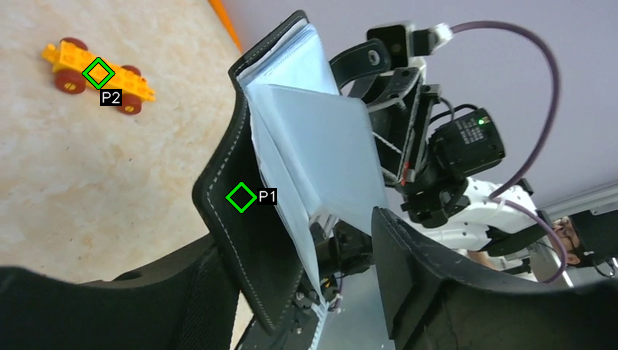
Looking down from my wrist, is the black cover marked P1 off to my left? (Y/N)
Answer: Y
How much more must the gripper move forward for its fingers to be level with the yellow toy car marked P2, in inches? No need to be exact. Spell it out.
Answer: nine inches
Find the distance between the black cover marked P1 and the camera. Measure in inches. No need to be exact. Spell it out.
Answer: four inches
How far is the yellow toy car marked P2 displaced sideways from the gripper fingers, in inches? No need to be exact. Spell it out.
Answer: left: ten inches
